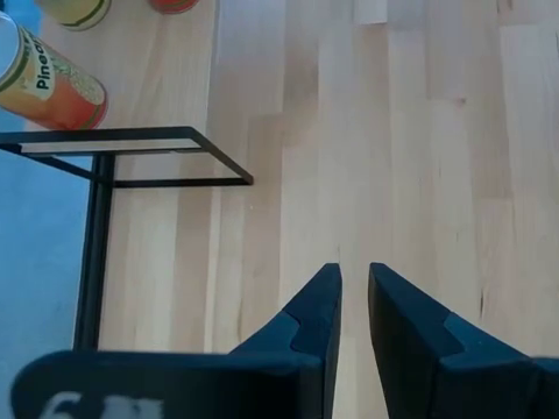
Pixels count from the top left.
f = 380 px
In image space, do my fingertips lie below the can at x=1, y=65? Yes.
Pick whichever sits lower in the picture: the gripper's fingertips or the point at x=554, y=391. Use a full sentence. The point at x=554, y=391 is lower in the picture.
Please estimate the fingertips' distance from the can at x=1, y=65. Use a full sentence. The distance from the fingertips to the can at x=1, y=65 is 13.1 inches.
